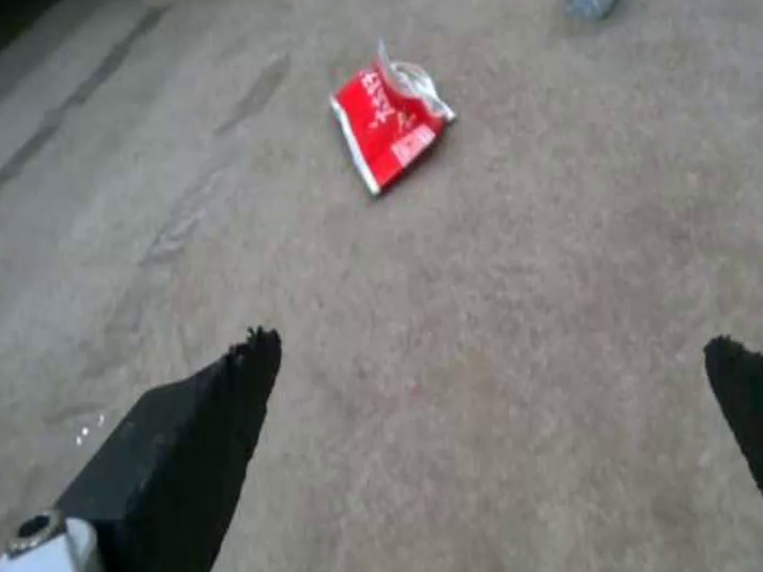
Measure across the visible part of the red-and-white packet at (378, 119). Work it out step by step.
True size ≈ 11.6 cm
Edges: (349, 149), (426, 73)
Apparent size = √((426 - 349)² + (149 - 73)²) = 108 px
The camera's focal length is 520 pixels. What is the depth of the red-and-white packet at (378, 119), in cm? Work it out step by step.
Distance from the camera = focal length · true size / apparent size = 520 · 11.6 / 108 = 55.9 cm
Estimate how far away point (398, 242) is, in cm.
44.2
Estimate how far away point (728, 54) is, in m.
0.493
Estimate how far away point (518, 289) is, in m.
0.385
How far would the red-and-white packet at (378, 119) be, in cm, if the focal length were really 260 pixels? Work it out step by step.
Distance from the camera = focal length · true size / apparent size = 260 · 11.6 / 108 = 27.9 cm
